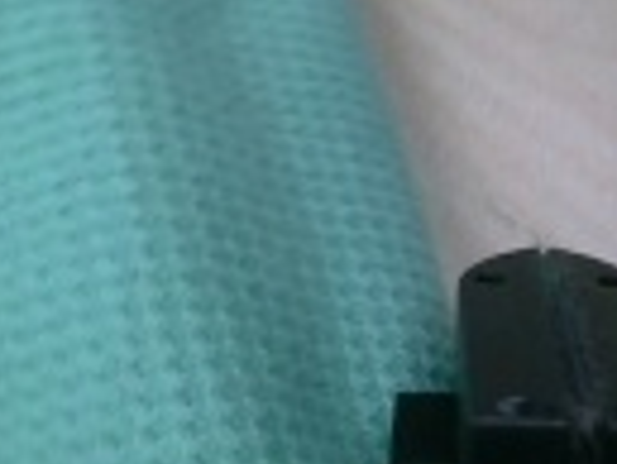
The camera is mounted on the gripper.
The image puts the surface at x=50, y=332 at a depth of 9.0 centimeters.
The nearer to the camera, of the surface at x=480, y=2 and the surface at x=356, y=198, is the surface at x=356, y=198.
When the surface at x=21, y=265 and the surface at x=275, y=31 are compared by camera distance, the farther is the surface at x=275, y=31.
The surface at x=385, y=145 has a depth from the camera of 11.1 centimeters.
The camera is separated from the surface at x=590, y=150 by 12.6 centimeters.
The distance of the surface at x=480, y=2 from the surface at x=21, y=265 is about 7.7 centimeters.
